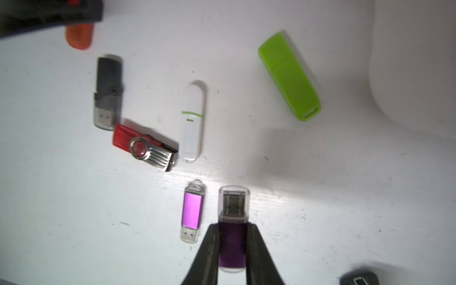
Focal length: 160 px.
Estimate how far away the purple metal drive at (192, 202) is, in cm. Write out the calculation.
Actual size ≈ 5.6 cm
Opposite edges: (187, 242), (196, 179)
Size in pixels = sqrt((196 - 187)^2 + (242 - 179)^2) = 64 px
Depth = focal length * actual size / size in pixels = 160 * 5.6 / 64 = 14.0 cm
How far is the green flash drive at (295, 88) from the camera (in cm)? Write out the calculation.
Actual size ≈ 5.7 cm
Opposite edges: (268, 39), (312, 117)
Size in pixels = sqrt((312 - 268)^2 + (117 - 39)^2) = 90 px
Depth = focal length * actual size / size in pixels = 160 * 5.7 / 90 = 10.1 cm
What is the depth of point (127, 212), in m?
0.149
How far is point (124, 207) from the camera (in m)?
0.149
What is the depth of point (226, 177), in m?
0.132
